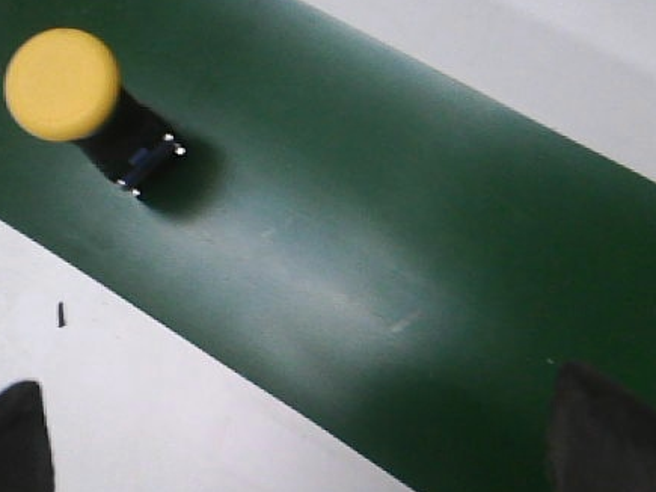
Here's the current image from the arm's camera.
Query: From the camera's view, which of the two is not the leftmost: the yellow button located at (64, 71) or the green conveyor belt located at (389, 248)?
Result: The green conveyor belt
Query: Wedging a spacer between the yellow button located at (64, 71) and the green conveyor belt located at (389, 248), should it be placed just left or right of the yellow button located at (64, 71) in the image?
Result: Right
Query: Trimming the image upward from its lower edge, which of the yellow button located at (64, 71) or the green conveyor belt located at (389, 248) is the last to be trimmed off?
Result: The yellow button
